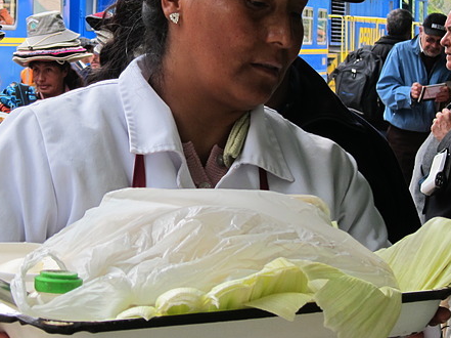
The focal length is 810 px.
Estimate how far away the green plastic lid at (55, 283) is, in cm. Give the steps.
Edges: (33, 281), (82, 282)
True span ≈ 6.8 cm
Span in the image = √((82 - 33)² + (282 - 281)²) = 49 px
Distance from the camera = focal length · true span / span in the image = 810 · 6.8 / 49 = 112.4 cm
